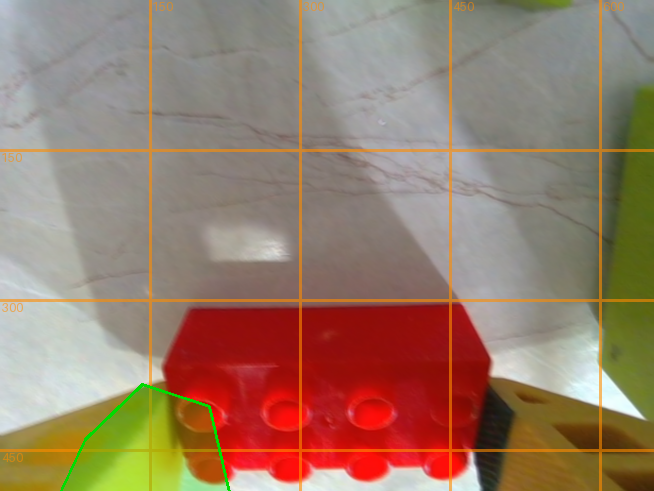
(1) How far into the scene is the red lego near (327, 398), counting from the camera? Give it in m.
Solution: 0.083
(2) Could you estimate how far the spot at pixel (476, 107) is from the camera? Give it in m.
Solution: 0.077
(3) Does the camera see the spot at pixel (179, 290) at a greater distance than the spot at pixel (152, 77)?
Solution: yes
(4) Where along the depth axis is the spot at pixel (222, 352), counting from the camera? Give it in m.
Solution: 0.083
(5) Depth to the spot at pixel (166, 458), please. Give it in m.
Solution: 0.084
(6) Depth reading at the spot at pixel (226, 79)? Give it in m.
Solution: 0.074
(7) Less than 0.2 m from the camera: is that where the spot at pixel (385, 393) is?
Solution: yes
